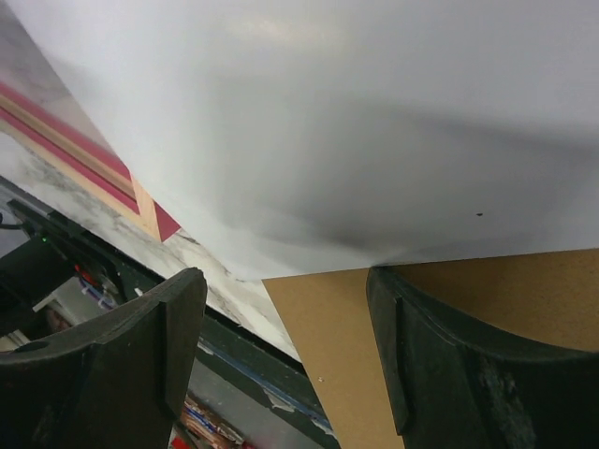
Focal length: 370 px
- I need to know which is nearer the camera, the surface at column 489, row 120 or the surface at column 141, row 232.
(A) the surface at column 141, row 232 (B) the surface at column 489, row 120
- (B) the surface at column 489, row 120
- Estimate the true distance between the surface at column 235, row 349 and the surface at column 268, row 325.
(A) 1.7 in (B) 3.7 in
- (B) 3.7 in
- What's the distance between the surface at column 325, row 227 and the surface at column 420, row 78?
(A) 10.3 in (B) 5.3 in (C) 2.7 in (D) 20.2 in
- (C) 2.7 in
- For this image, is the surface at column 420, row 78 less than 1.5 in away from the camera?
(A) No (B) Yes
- (A) No
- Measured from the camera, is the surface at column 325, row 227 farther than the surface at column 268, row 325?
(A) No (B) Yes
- (A) No
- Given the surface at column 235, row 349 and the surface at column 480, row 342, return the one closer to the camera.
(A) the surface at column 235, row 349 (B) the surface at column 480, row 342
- (B) the surface at column 480, row 342
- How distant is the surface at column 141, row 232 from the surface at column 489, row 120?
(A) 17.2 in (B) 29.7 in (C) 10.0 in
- (C) 10.0 in
